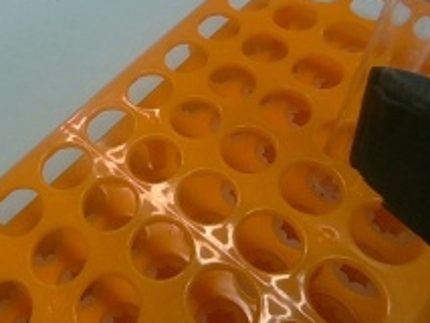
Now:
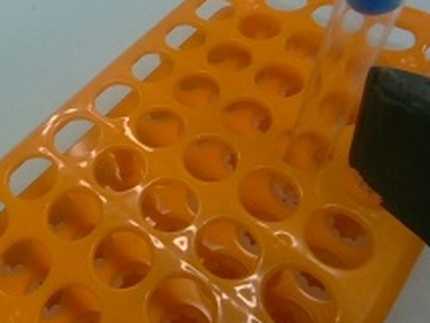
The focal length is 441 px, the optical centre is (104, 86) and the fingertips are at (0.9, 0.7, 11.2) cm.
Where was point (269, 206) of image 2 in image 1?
[306, 200]
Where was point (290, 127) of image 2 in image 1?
[331, 120]
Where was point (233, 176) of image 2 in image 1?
[272, 168]
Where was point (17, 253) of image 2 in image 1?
[48, 243]
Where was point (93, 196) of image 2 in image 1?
[128, 186]
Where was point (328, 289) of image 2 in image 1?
[373, 284]
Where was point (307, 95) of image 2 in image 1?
[352, 87]
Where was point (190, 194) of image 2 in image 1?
[227, 187]
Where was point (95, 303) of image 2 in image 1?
[133, 294]
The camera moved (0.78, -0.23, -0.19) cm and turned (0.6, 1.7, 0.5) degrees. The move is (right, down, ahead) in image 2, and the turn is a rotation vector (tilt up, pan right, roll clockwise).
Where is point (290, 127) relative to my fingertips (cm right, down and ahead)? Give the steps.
Match in image 1: (331, 120)
Lens distortion: small
With the camera's turn undone = (331, 120) rotated by (-0.6, -1.7, -0.5) degrees = (315, 122)
Disparity in x = 315 - 290 = 25 px
Pixels from centre = 315 - 104 = 211 px
Depth = (focal length · move right - pixels from centre · move ahead) / disparity = (441 · 0.78 - 211 · (-0.19)) / 25 = (343.98 - (-40.09)) / 25 = 384.07 / 25 = 15.4 cm
Right of the camera = (x - centre x) · depth / focal length = (290 - 104) · 15.4 / 441 = 6.5 cm
Down from the camera = (y - centre y) · depth / focal length = (127 - 86) · 15.4 / 441 = 1.4 cm
Offset = (right, down, depth) - fingertips = (6.5, 1.4, 15.4) - (0.9, 0.7, 11.2) = (5.6, 0.7, 4.2) cm
Would the fingertips close on that exact spot? no
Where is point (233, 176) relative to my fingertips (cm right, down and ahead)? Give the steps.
Match in image 1: (272, 168)
Lens distortion: small
With the camera's turn undone = (272, 168) rotated by (-0.6, -1.7, -0.5) degrees = (258, 170)
Disparity in x = 258 - 233 = 25 px
Pixels from centre = 258 - 104 = 154 px
Depth = (focal length · move right - pixels from centre · move ahead) / disparity = (441 · 0.78 - 154 · (-0.19)) / 25 = (343.98 - (-29.26)) / 25 = 373.24 / 25 = 14.9 cm
Right of the camera = (x - centre x) · depth / focal length = (233 - 104) · 14.9 / 441 = 4.4 cm
Down from the camera = (y - centre y) · depth / focal length = (176 - 86) · 14.9 / 441 = 3.0 cm
Offset = (right, down, depth) - fingertips = (4.4, 3.0, 14.9) - (0.9, 0.7, 11.2) = (3.5, 2.3, 3.7) cm
Would the fingertips close on that exact spot? no
